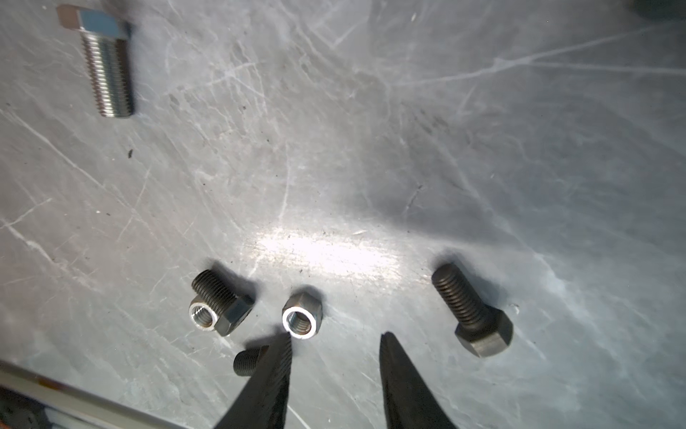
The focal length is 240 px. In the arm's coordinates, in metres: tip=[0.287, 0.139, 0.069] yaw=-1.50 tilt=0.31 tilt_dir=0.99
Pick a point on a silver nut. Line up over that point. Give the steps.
Silver nut: pixel (301, 317)
Spot straight below the gripper: (355, 270)
Gap right in the image ≈ -0.034 m
Gap up in the image ≈ -0.033 m
Image right, in the arm's axes = (cos(yaw), sin(yaw)) = (cos(-1.50), sin(-1.50)) = (0.071, -0.997)
Image up, in the arm's axes = (-sin(yaw), cos(yaw)) = (0.997, 0.071)
Move = gap right × image right + gap up × image up = -0.034 × (0.071, -0.997) + (-0.033) × (0.997, 0.071) = (-0.035, 0.032) m
Target = tip + move = (0.287, 0.139) + (-0.035, 0.032) = (0.252, 0.171) m
Distance to move = √((-0.035)² + 0.032²) = 0.047 m
Lined up before moving (within 0.02 m)? 0.047 ≥ 0.02, so no
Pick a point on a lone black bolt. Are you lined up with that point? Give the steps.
Lone black bolt: pixel (472, 312)
Spot straight below the gripper: (355, 270)
Gap right in the image ≈ 0.061 m
Gap up in the image ≈ -0.005 m
Image right, in the arm's axes = (cos(yaw), sin(yaw)) = (cos(-1.50), sin(-1.50)) = (0.071, -0.997)
Image up, in the arm's axes = (-sin(yaw), cos(yaw)) = (0.997, 0.071)
Move = gap right × image right + gap up × image up = 0.061 × (0.071, -0.997) + (-0.005) × (0.997, 0.071) = (-0.001, -0.061) m
Target = tip + move = (0.287, 0.139) + (-0.001, -0.061) = (0.286, 0.078) m
Distance to move = √((-0.001)² + (-0.061)²) = 0.061 m
Lined up (within 0.02 m)? 0.061 ≥ 0.02, so no
